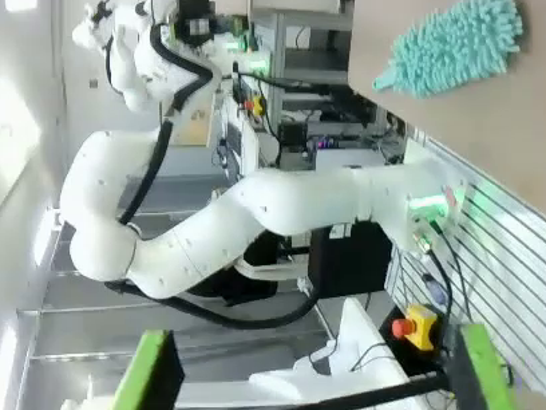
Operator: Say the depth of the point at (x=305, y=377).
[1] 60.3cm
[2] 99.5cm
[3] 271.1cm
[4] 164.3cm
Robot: 2
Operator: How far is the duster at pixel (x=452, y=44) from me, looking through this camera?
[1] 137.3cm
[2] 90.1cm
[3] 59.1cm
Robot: 3
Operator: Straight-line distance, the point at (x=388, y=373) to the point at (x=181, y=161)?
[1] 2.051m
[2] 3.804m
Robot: 2
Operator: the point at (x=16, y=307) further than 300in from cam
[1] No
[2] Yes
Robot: 1
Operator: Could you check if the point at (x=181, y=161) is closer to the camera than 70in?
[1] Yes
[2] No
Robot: 2
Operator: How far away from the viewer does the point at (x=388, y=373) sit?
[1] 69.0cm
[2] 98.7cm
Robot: 2
